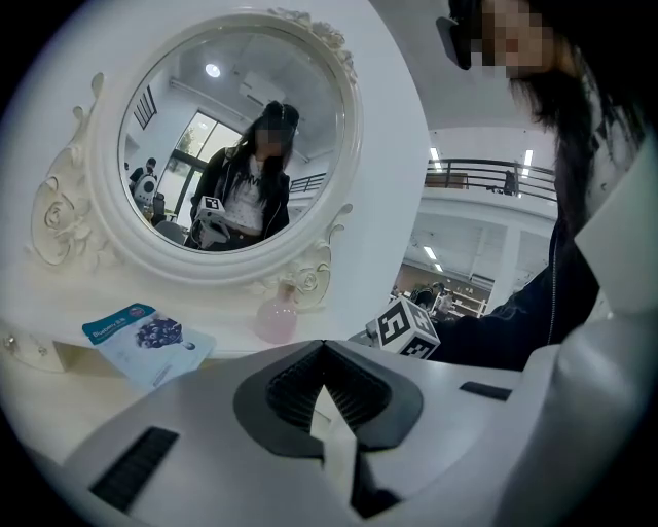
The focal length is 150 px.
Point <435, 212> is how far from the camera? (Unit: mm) Its depth is about 2244 mm.
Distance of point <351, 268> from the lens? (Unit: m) Maybe 0.495 m.
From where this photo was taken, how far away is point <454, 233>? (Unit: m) About 2.714 m from the camera.
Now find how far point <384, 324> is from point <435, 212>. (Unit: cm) Approximately 283.9 cm.
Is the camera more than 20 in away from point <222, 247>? No.
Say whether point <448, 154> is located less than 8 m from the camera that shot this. Yes.
